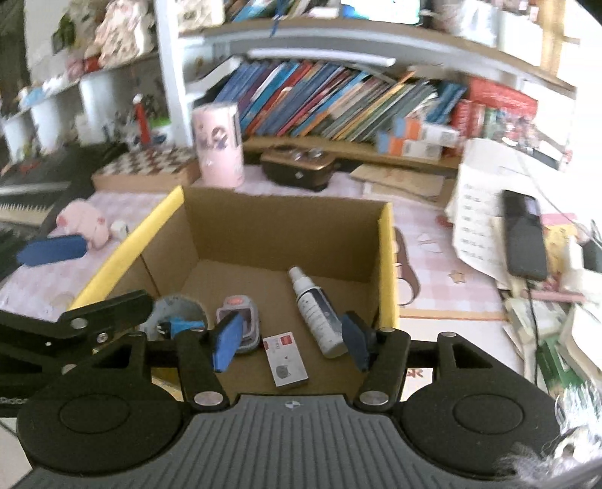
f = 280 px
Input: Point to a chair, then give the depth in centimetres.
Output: The camera can't see the chair from here.
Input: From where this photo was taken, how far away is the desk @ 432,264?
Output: 36.0 centimetres
